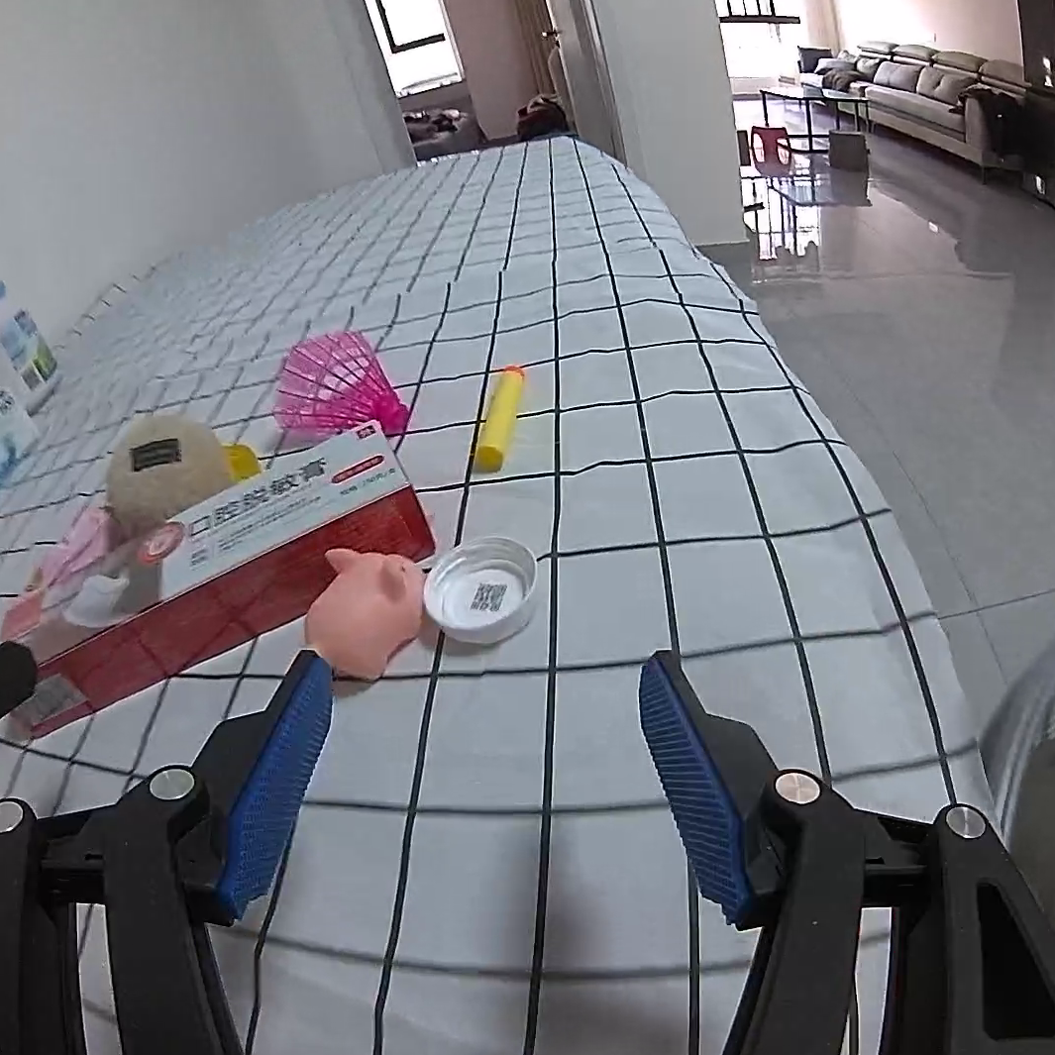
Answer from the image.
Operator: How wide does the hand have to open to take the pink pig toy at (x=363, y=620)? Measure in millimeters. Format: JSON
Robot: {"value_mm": 36}
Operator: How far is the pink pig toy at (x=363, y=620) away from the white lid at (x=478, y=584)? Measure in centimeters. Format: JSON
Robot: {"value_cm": 4.8}
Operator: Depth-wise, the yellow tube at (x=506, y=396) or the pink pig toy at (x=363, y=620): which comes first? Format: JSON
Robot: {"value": "pink pig toy"}
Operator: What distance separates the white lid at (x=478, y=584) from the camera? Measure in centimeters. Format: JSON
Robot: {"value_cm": 22.2}
